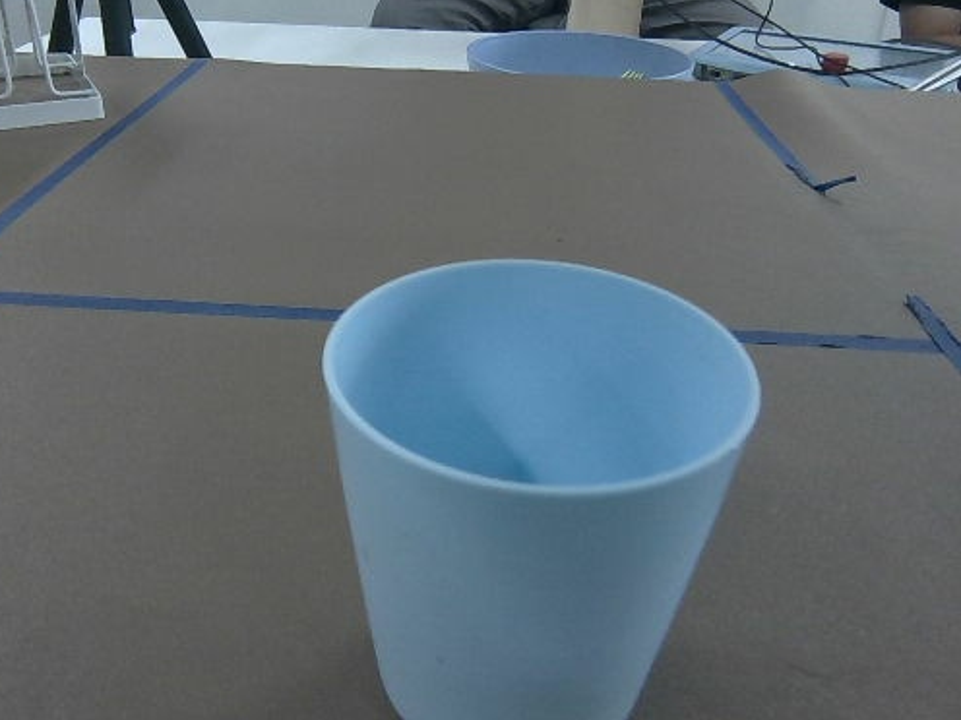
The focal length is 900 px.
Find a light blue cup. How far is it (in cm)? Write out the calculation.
Location: (545, 420)
Opposite edges: (404, 718), (586, 268)
Size in pixels = √((586 − 404)² + (718 − 268)²) = 485 px
Physical size ≈ 10.4 cm
Distance from the camera = focal length × physical size / size in pixels = 900 × 10.4 / 485 = 19.3 cm
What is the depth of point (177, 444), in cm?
28.0
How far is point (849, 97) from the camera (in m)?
0.661
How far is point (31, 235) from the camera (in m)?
0.411
